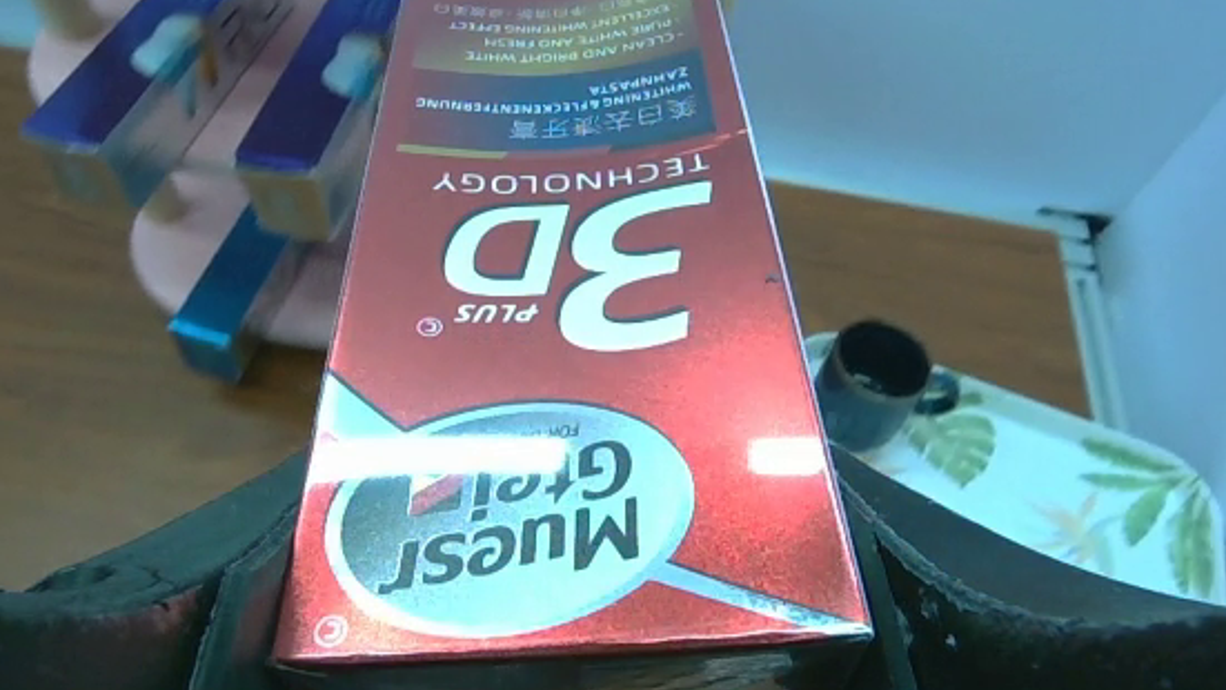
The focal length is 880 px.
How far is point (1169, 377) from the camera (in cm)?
65.7
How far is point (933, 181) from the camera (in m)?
0.766
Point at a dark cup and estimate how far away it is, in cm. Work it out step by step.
Pixel: (893, 383)
Endpoints: (849, 325), (901, 426)
Size in the image = sqrt((901 - 849)**2 + (426 - 325)**2) = 114 px
Actual size ~ 7.2 cm
Depth = focal length * actual size / size in the image = 880 * 7.2 / 114 = 55.6 cm
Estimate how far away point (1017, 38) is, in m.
0.653
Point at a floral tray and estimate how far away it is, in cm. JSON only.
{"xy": [1075, 490], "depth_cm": 59.9}
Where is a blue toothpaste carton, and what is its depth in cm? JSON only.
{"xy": [116, 127], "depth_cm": 40.1}
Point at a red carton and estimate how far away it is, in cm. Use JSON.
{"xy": [572, 550], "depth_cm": 8.7}
